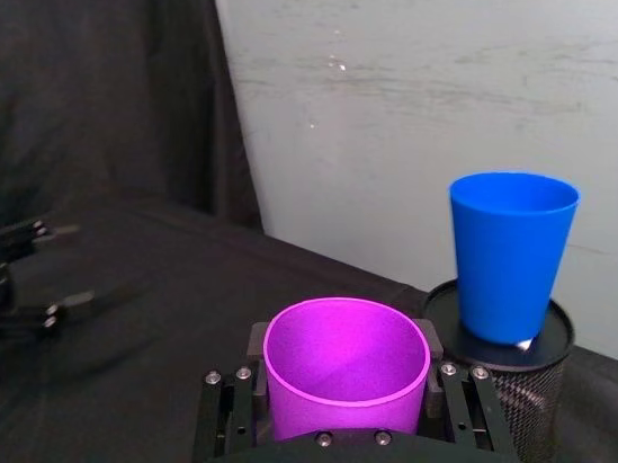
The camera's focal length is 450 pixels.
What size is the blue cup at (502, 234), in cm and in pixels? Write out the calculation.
Physical size ~ 9.5 cm
Opposite edges: (474, 334), (520, 174)
Size in the image = sqrt((520 - 474)**2 + (334 - 174)**2) = 166 px
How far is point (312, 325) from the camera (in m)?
0.163
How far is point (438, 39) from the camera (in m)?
0.632
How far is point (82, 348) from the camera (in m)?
0.407
